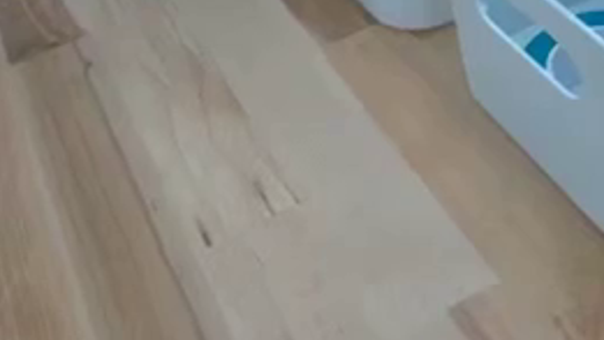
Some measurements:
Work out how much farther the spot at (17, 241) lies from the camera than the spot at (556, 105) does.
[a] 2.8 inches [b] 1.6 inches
a
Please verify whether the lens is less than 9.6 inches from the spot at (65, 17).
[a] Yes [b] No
b
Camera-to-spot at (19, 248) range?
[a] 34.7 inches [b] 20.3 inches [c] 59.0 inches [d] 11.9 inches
d
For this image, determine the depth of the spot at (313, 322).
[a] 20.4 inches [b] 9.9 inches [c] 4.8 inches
b
